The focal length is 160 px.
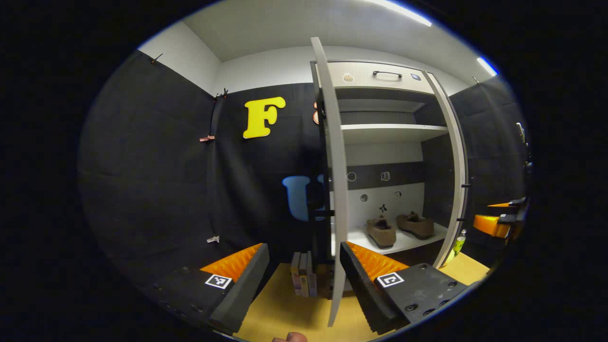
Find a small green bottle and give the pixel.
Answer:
[457,244]

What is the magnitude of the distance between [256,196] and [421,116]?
41.38 inches

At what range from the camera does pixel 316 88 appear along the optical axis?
43.2cm

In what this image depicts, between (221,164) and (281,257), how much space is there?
797 mm

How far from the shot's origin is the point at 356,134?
50.8 cm

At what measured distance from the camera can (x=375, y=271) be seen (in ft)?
0.249

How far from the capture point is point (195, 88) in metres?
0.653

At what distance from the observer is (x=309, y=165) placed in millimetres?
899

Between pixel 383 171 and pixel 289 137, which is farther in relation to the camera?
pixel 289 137

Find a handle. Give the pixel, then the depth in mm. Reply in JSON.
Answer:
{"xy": [387, 74], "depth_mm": 382}

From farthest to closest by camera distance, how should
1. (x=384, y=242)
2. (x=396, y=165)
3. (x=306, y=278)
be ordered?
(x=396, y=165) > (x=306, y=278) > (x=384, y=242)

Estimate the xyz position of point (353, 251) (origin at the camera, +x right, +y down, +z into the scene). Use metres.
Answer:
(0.044, 0.081, 0.113)

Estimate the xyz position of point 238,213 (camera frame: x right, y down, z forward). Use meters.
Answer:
(-0.405, 0.298, 0.853)

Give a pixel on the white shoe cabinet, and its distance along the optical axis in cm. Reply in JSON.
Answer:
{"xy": [389, 128], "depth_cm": 42.3}

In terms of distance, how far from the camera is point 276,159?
0.903 meters

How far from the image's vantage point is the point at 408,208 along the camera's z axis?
2.025 ft

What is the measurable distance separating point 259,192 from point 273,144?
340 mm

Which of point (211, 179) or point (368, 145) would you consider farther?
point (211, 179)

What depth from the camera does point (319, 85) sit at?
1.413 ft

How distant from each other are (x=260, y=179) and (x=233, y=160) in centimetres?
22.0
